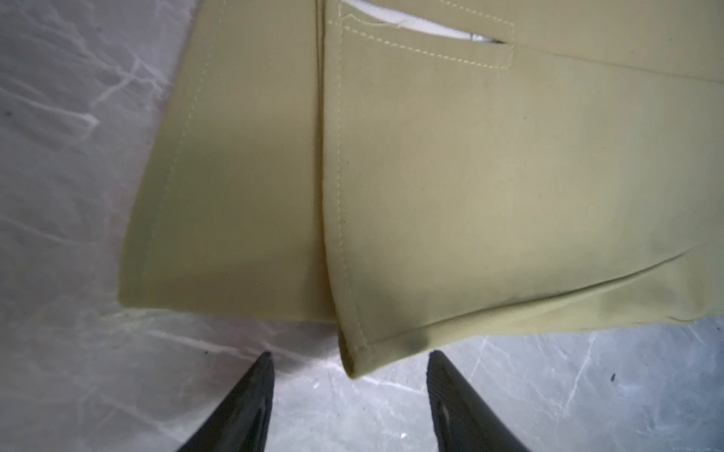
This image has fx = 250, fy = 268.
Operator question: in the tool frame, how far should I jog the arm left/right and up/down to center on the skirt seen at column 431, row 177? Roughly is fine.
3 cm to the right, 5 cm up
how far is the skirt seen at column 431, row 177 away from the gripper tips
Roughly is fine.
about 8 cm
